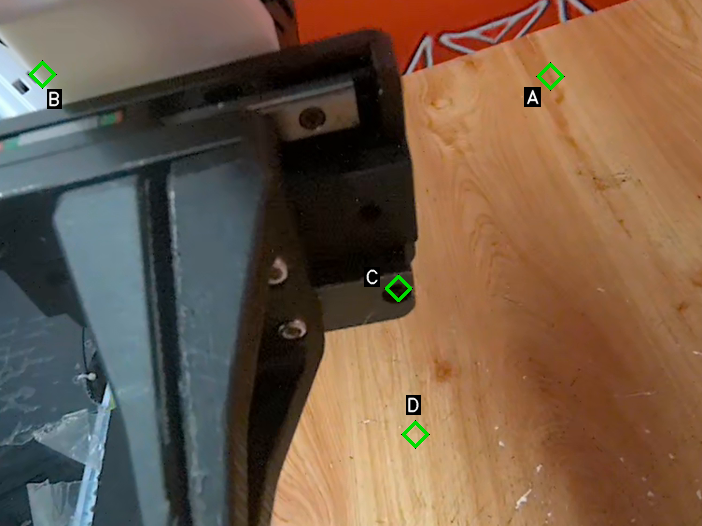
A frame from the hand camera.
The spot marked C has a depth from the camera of 169 mm.
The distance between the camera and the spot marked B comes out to 134 mm.
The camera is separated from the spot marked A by 589 mm.
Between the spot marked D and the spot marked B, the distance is 294 mm.
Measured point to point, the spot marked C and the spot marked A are 477 mm apart.
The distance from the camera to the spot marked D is 374 mm.
